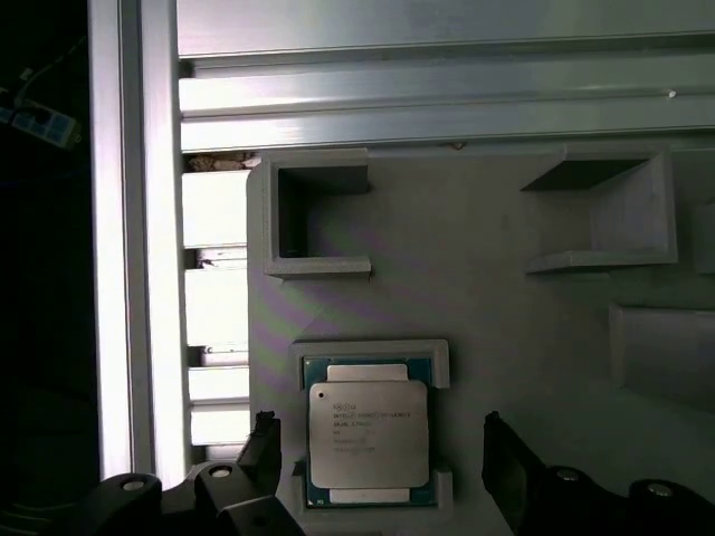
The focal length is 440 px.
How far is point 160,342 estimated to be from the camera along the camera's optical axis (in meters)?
0.179

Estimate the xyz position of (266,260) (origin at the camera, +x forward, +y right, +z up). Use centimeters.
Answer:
(13.4, -2.7, 0.5)

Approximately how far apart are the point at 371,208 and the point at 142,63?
0.376 ft

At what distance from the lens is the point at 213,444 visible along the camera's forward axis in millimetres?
178

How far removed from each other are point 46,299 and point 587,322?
1.146m

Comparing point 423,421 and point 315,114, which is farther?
point 315,114

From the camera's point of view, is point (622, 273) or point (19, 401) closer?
point (622, 273)

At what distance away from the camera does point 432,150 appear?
181 mm

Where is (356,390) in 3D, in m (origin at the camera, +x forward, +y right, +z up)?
(0.156, 0.001, -0.040)

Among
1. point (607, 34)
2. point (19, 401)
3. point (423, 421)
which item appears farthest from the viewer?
point (19, 401)

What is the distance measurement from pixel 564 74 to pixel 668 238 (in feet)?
0.286

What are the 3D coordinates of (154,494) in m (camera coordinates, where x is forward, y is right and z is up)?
(0.096, -0.044, -0.048)

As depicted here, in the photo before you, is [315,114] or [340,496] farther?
[315,114]

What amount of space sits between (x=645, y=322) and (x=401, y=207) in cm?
9.7

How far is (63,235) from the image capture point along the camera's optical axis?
99.8 cm

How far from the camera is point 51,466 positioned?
1003 mm

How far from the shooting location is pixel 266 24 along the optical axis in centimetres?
18.3

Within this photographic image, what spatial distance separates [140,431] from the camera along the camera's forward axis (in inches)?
6.95

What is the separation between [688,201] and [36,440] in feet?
4.145

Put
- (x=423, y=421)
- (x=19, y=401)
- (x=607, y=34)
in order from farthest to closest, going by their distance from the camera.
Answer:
1. (x=19, y=401)
2. (x=607, y=34)
3. (x=423, y=421)

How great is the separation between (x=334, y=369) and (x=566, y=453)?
0.316 ft

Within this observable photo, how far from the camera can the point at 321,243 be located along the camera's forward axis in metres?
0.173

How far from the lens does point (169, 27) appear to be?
183 millimetres
